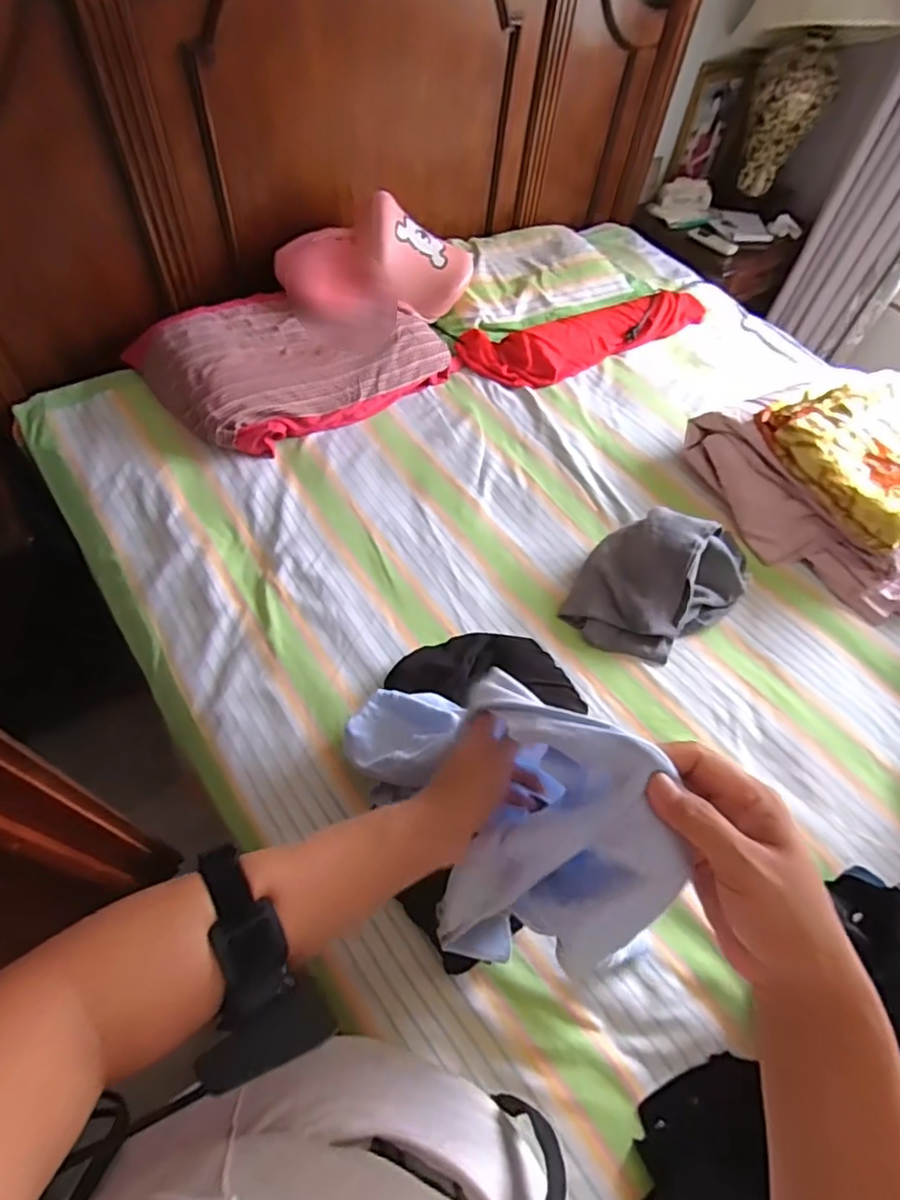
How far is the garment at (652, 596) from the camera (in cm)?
100.7
